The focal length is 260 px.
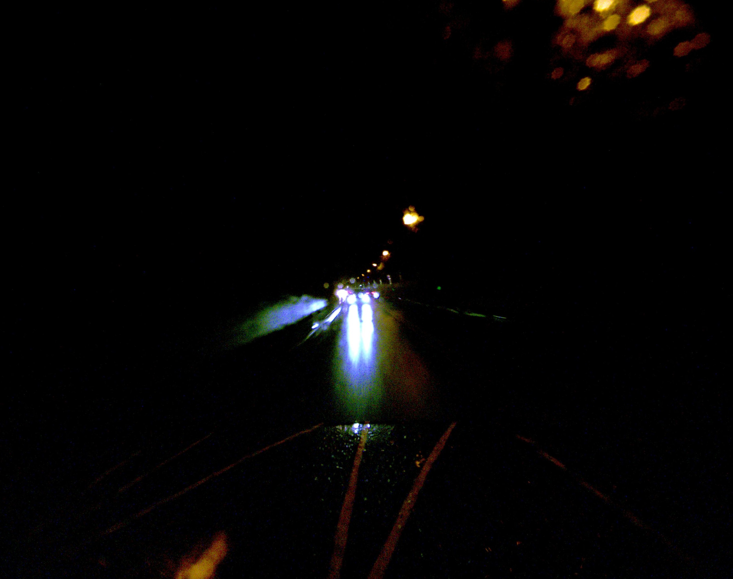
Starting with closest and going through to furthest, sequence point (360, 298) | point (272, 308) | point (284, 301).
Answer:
point (272, 308)
point (284, 301)
point (360, 298)

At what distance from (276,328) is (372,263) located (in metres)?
24.4

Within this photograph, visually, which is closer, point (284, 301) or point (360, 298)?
point (284, 301)

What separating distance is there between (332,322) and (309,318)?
164 cm

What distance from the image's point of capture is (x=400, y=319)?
45.7 feet

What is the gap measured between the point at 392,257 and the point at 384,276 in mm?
28915

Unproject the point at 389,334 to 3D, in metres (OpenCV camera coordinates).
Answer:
(0.78, 1.55, 9.45)

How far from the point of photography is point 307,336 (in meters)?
8.90

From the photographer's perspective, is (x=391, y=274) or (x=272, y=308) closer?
(x=272, y=308)

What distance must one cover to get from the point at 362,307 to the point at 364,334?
1856 cm

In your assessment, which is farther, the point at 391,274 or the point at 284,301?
the point at 391,274

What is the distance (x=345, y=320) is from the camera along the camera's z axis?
563 inches

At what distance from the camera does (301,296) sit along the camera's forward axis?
13594 mm

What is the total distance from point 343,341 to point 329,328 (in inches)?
119

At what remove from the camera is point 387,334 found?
31.1 feet

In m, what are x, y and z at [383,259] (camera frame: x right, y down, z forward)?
(1.67, -3.70, 28.65)

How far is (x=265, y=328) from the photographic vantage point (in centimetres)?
838

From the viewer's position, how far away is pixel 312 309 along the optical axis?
1553 centimetres

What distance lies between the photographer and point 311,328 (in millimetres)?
10415

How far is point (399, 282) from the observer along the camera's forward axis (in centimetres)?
4335

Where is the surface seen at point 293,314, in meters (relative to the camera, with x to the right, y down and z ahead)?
(-3.36, 0.99, 11.58)

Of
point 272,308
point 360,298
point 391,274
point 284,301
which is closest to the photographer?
point 272,308

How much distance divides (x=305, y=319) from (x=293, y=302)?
1925 millimetres
